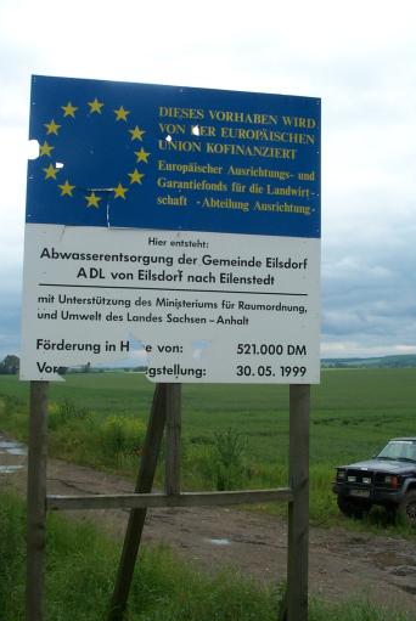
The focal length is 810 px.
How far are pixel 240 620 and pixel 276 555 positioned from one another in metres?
5.84

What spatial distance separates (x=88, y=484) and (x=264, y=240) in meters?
14.2

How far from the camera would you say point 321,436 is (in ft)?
106

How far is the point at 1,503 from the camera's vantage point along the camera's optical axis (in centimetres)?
787

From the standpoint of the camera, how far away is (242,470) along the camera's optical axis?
1696 centimetres

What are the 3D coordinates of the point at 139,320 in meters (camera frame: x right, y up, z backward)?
(-0.39, -0.06, -4.65)

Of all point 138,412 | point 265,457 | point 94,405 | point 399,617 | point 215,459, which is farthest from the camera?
point 94,405

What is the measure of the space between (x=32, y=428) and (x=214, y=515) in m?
10.4

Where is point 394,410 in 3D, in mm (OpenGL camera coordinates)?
(11940, -6373, -52273)

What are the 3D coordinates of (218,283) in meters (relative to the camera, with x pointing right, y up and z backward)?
(0.06, 0.16, -4.79)

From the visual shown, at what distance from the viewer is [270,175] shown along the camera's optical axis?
16.2ft

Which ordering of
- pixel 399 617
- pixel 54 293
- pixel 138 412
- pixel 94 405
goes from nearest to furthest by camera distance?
pixel 54 293, pixel 399 617, pixel 138 412, pixel 94 405

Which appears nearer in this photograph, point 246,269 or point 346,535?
point 246,269

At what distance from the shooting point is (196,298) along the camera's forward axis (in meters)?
4.75

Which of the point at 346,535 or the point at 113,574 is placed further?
the point at 346,535

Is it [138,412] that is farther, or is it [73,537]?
[138,412]

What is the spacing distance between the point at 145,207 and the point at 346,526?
1039 centimetres

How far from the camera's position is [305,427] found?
4.95m

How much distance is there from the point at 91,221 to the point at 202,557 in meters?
6.68

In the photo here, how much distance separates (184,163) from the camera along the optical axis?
15.8 feet

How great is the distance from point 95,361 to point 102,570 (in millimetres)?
2645

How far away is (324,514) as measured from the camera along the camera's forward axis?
576 inches

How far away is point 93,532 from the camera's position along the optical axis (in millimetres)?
8066
